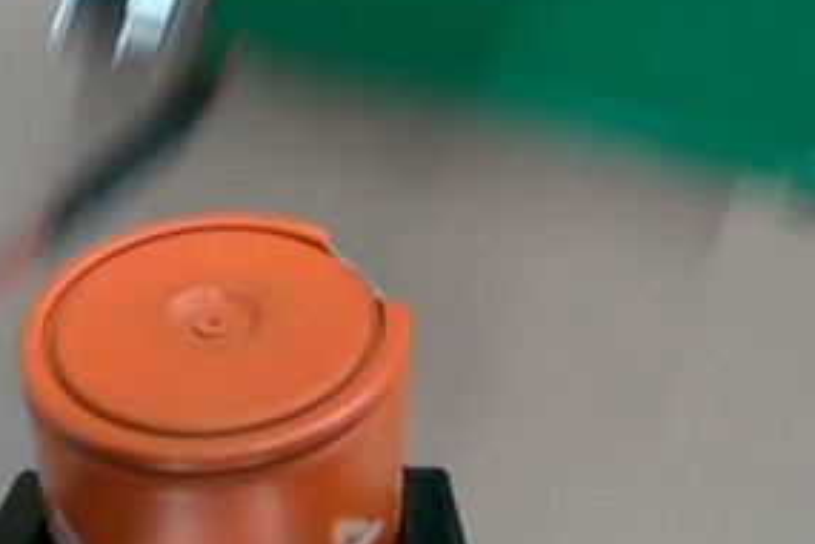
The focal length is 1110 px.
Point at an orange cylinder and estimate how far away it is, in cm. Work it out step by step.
Pixel: (215, 367)
Endpoints: (47, 499), (398, 499)
Apparent size = 398 - 47 = 351 px
True size ≈ 4.1 cm
Depth = focal length · true size / apparent size = 1110 · 4.1 / 351 = 13.0 cm
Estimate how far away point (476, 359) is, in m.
0.320
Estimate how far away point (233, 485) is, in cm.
11.3
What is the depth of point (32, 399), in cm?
12.1
